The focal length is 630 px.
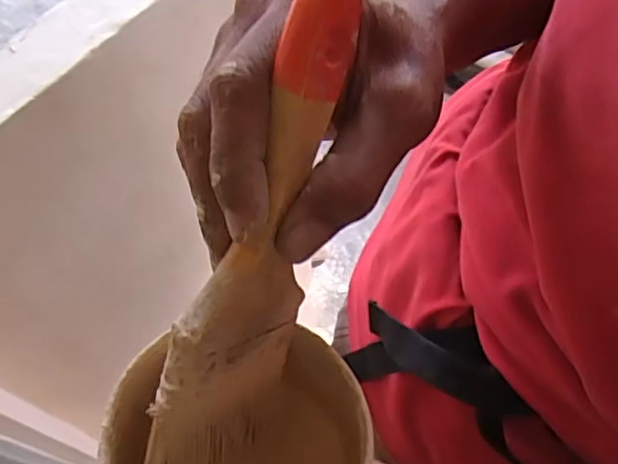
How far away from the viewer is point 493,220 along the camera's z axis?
1.140 ft

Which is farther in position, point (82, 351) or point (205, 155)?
point (82, 351)

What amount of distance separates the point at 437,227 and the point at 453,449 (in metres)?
0.16

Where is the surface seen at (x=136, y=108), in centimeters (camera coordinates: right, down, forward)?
(-19.6, -14.0, 69.8)

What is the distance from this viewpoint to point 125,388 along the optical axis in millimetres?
253

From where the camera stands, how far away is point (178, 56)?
690 mm

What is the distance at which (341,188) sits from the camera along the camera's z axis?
212 mm

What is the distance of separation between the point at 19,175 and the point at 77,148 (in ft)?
0.23

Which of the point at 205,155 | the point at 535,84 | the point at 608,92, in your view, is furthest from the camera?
the point at 535,84

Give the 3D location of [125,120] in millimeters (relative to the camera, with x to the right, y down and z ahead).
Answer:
(-209, -126, 698)

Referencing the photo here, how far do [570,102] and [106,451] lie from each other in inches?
9.46

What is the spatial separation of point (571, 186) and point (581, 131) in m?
0.03

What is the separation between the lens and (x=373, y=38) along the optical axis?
0.22 m

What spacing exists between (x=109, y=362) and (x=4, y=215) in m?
0.34

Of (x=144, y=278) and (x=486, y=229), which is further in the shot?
(x=144, y=278)

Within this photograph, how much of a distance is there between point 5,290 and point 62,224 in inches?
3.93

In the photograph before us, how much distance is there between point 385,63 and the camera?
224 millimetres

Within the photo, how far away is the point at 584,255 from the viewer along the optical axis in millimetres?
286

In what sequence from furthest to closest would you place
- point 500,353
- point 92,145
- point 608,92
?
1. point 92,145
2. point 500,353
3. point 608,92

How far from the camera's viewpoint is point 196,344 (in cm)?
21.0

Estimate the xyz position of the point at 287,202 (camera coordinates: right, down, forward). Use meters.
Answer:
(-0.007, -0.010, 0.212)

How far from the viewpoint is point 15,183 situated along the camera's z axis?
62.8 centimetres
